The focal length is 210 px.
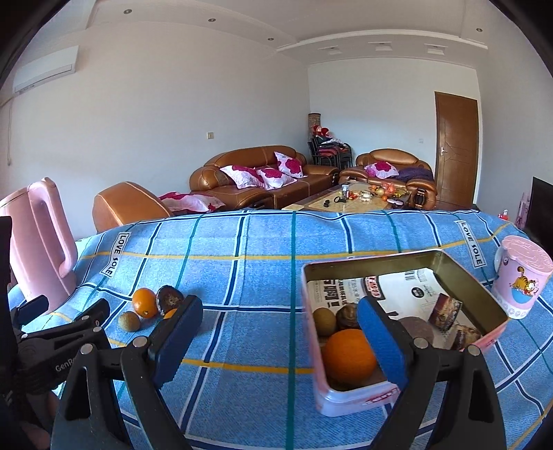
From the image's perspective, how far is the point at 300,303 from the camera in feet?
0.78

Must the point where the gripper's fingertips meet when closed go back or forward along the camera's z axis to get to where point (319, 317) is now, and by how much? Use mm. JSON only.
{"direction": "forward", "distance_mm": 50}

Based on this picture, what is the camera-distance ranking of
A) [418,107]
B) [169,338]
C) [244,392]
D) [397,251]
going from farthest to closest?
[418,107] > [397,251] > [244,392] > [169,338]

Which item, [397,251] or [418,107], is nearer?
[397,251]

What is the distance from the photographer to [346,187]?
1.65m

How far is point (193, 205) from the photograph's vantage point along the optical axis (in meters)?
1.30

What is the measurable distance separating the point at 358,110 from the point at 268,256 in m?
4.26

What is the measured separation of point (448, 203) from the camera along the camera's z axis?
119.61 inches

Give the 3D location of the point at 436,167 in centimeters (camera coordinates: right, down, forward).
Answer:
(291.3, -131.7, 296.0)

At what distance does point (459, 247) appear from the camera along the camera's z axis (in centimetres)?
25.1

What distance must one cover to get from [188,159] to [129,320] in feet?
8.06

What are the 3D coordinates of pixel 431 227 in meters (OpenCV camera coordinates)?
(0.247, -0.017, 0.279)

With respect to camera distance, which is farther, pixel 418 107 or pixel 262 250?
pixel 418 107

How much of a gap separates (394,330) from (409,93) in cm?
442.3

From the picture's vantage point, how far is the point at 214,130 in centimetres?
239.4

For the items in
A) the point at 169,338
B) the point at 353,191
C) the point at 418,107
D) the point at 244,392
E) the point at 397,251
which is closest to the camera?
the point at 169,338

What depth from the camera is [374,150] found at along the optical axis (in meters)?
3.30

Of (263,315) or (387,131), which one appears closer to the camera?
(263,315)

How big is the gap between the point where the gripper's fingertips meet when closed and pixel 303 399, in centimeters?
9.2

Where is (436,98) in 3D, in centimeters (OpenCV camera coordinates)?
(285.5, -253.5, 239.8)

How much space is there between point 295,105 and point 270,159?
159.1cm

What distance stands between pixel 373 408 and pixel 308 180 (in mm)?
2773

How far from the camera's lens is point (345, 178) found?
310.2cm

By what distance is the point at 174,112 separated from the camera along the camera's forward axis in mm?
1898

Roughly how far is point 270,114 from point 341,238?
346.4 centimetres

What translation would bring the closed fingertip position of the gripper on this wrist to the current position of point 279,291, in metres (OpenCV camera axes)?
(-0.001, 0.029, 0.126)

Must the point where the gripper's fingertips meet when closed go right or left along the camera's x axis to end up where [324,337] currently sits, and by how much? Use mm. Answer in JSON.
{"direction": "right", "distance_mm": 40}
